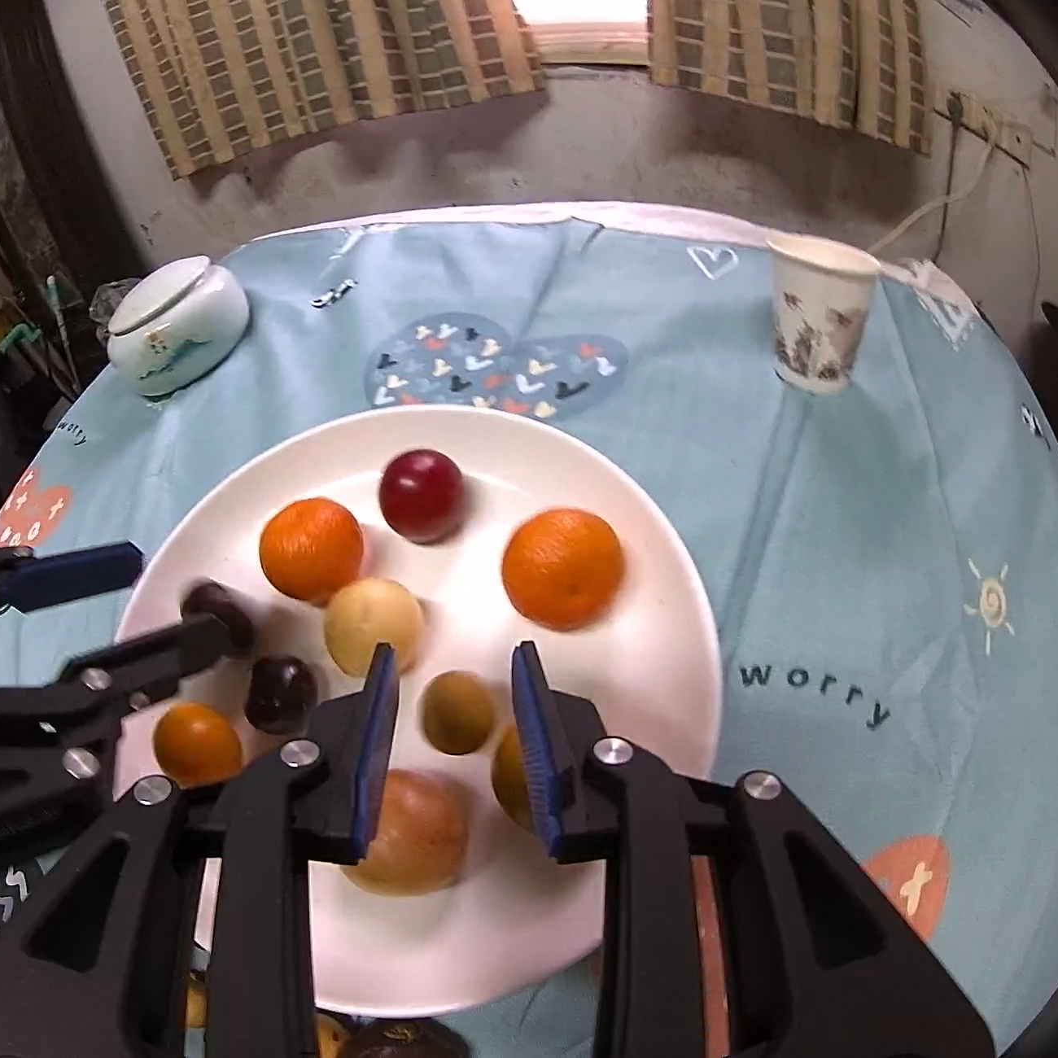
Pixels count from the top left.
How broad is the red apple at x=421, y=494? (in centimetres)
Looks like 3.6 centimetres.
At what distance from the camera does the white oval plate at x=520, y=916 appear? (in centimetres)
Estimated at 12.7 centimetres.
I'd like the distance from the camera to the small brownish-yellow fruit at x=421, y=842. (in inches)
5.0 inches, roughly.
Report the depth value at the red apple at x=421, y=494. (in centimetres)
20.5 centimetres from the camera.
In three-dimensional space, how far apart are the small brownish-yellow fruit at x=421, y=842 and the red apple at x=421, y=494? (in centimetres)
It comes to 13.2 centimetres.
